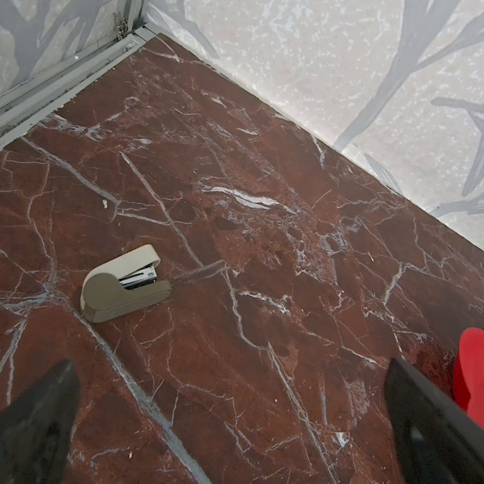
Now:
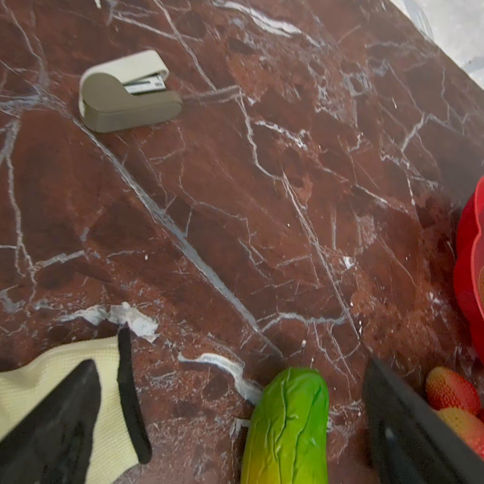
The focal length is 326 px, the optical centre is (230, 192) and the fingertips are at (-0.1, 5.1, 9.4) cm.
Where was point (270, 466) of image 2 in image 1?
out of view
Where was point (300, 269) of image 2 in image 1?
[290, 453]
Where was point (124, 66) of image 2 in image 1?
[122, 262]
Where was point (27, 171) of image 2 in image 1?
[26, 370]
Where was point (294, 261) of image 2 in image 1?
[284, 444]
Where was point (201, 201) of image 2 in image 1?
[187, 383]
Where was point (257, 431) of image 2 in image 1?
out of view
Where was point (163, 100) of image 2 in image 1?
[154, 290]
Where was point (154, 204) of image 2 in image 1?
[142, 392]
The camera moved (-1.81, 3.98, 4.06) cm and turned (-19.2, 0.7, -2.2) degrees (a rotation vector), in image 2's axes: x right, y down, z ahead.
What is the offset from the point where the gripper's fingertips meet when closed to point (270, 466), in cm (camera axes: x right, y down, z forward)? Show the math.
Match in image 1: out of view, so can't triangulate
Estimated depth ≈ 17.4 cm
Right of the camera ≈ 2.1 cm
Down from the camera ≈ 13.7 cm
Offset = (right, down, depth) - fingertips = (2.1, 13.7, 17.4) - (-0.1, 5.1, 9.4) = (2.2, 8.6, 8.0) cm
If I closed now, would that point be between the fingertips? no
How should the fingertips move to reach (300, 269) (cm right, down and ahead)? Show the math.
Match in image 1: (290, 453)
Lens distortion: small, but non-square pixels can throw off triangulation
Estimated depth ≈ 26.2 cm
Right of the camera ≈ 5.6 cm
Down from the camera ≈ 5.8 cm
Offset = (right, down, depth) - fingertips = (5.6, 5.8, 26.2) - (-0.1, 5.1, 9.4) = (5.7, 0.7, 16.8) cm
If I closed now, would that point be between the fingertips? no
